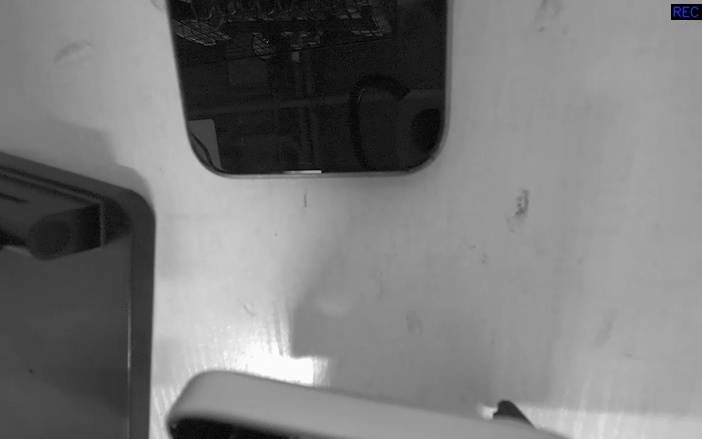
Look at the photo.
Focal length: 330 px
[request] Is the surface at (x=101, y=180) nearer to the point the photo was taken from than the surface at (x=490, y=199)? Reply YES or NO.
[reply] NO
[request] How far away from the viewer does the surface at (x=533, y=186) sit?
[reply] 86 mm
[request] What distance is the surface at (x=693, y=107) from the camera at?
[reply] 75 mm
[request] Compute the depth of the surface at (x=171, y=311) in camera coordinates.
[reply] 115 mm
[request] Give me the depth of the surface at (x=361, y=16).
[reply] 82 mm
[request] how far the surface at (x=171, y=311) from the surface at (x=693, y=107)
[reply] 157 mm
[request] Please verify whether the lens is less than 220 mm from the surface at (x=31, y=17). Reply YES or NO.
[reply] YES
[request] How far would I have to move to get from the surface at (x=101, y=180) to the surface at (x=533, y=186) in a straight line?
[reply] 129 mm
